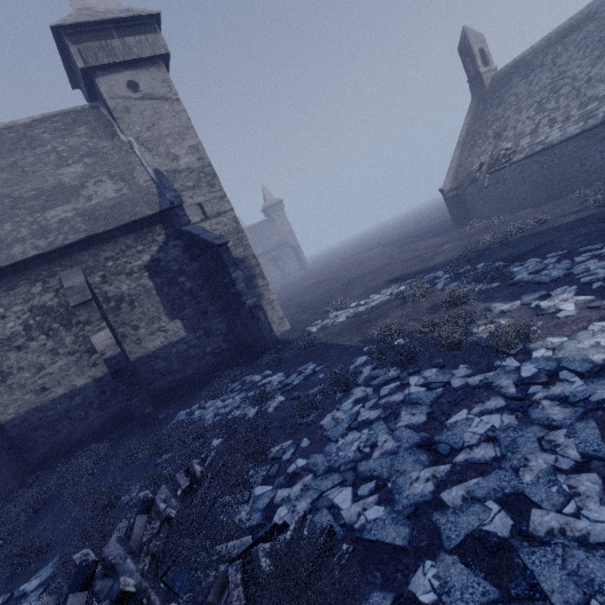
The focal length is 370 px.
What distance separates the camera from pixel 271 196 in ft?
261

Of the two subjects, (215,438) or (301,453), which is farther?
(215,438)

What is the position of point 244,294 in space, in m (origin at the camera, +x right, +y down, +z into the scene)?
(-2.25, -0.30, 14.52)

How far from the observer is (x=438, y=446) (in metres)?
4.81

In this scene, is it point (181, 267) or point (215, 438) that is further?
point (181, 267)

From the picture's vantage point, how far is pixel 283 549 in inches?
156

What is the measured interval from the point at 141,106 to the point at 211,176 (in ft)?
13.2

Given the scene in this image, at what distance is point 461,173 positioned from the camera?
1008 inches

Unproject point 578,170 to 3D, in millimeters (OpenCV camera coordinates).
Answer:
(14537, -6913, 18594)

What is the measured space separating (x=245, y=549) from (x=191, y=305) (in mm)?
11580

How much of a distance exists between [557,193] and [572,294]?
54.4 feet

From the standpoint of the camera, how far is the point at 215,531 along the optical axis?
476 centimetres

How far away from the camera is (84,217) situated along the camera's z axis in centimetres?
1401

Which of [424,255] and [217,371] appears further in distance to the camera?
[424,255]

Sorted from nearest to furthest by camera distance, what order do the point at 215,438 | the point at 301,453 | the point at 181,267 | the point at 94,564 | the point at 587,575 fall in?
1. the point at 587,575
2. the point at 94,564
3. the point at 301,453
4. the point at 215,438
5. the point at 181,267

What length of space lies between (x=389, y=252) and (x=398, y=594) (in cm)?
3191

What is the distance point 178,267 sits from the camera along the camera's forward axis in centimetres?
1489

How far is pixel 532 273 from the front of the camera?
980 cm

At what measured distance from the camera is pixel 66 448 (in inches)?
526

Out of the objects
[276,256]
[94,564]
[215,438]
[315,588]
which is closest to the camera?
[315,588]

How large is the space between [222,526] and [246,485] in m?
1.09

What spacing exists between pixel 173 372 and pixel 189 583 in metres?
10.9

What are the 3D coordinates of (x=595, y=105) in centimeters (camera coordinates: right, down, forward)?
(1443, -967, 1738)
